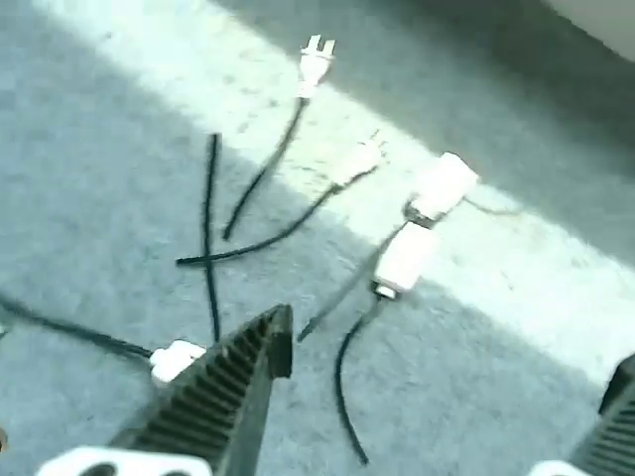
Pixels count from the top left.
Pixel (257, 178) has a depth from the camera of 329 mm.
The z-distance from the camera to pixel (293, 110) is 343 mm.
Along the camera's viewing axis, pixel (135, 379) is 296 mm out.
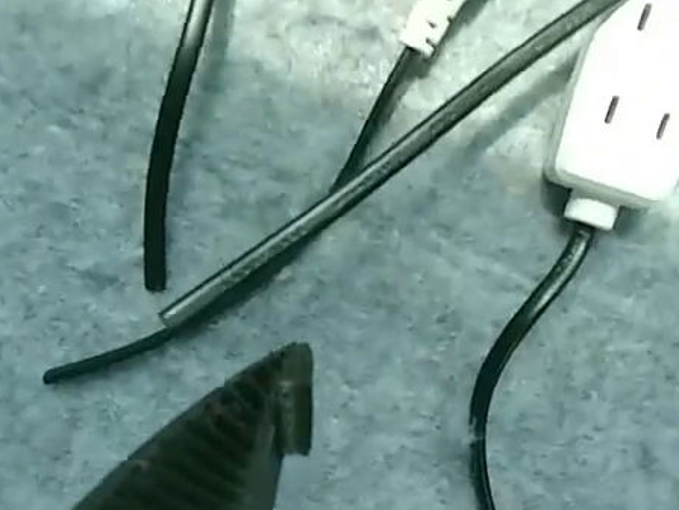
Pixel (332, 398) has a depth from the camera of 181 mm.
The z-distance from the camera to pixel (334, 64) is 174 mm.
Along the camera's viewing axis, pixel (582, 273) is 174 mm out.
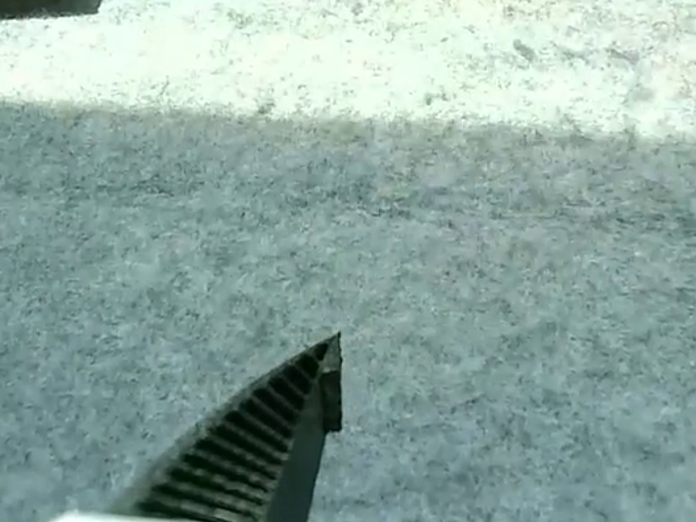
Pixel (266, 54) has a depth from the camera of 233 mm.
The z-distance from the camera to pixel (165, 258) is 200 mm.
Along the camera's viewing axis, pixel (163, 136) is 222 mm out.
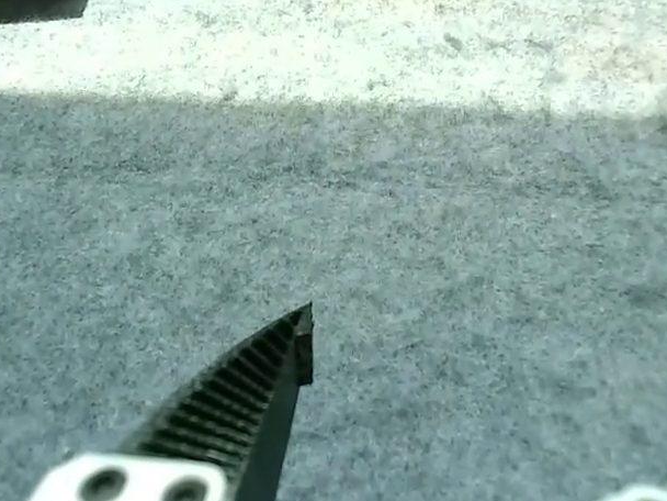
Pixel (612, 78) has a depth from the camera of 195 mm.
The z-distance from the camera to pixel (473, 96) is 198 mm.
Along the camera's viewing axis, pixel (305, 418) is 157 mm out.
